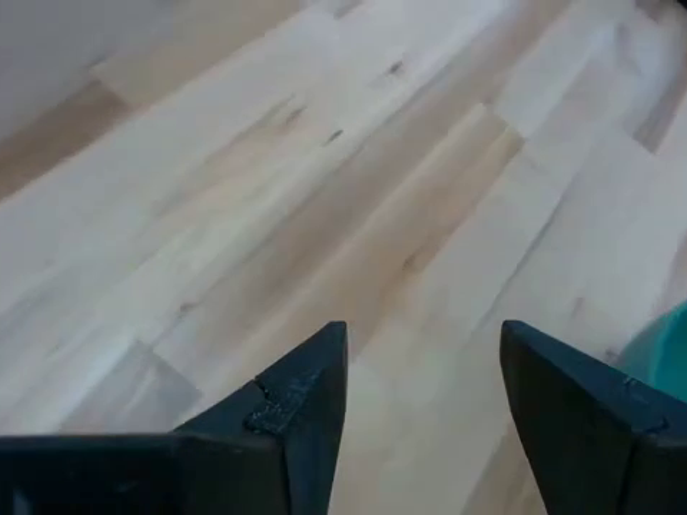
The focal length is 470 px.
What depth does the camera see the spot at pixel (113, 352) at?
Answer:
21.9 centimetres.
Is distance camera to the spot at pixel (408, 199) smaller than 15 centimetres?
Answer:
No.
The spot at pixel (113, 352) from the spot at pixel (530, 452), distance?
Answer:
I get 19.3 centimetres.
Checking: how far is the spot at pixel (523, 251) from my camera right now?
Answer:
The camera is 28.9 centimetres from the spot at pixel (523, 251).
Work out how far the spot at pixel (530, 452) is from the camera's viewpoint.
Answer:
Depth: 8.8 centimetres.
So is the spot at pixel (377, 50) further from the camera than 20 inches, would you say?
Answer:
No.
